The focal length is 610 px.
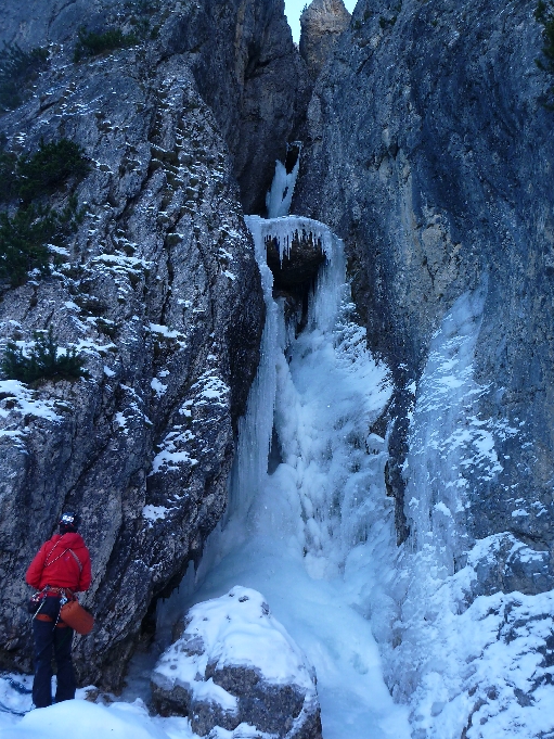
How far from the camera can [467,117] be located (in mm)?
12666

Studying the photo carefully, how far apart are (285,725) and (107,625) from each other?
9.89 ft

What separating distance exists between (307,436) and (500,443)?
551 centimetres

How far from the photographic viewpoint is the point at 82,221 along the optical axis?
40.7 ft

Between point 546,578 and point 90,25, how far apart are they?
19067 mm

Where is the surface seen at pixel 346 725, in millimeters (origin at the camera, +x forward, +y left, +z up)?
(9029, -1008, -5168)

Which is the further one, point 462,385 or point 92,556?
point 462,385

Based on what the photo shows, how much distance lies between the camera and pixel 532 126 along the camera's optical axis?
34.2 feet

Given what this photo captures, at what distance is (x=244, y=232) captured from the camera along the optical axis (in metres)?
14.7

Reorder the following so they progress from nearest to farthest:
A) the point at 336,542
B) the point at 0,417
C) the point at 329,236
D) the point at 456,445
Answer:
the point at 0,417, the point at 456,445, the point at 336,542, the point at 329,236

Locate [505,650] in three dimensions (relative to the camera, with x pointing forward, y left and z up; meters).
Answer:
(8.47, -3.13, -3.83)

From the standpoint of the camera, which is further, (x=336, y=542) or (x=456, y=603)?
(x=336, y=542)

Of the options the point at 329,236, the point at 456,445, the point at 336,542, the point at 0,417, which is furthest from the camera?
the point at 329,236

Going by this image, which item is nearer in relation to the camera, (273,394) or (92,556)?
(92,556)

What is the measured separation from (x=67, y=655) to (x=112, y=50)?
16146mm

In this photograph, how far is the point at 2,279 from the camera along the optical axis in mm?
10953

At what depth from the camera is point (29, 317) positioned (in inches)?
413

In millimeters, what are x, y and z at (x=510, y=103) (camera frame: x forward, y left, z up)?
(11150, -4254, 4850)

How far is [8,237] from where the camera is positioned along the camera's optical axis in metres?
11.3

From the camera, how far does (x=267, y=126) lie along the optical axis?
22.5 m

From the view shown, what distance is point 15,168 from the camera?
549 inches

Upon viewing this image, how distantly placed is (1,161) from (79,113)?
7.84ft

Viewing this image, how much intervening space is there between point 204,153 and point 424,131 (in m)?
5.47
